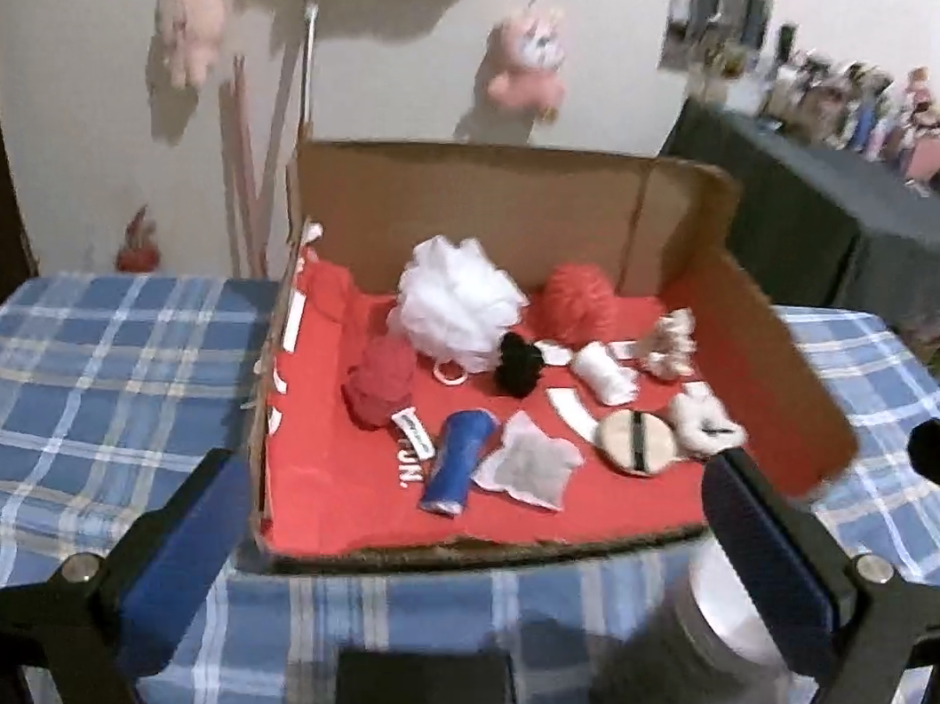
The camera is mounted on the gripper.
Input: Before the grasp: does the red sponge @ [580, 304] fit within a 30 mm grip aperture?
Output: Nope
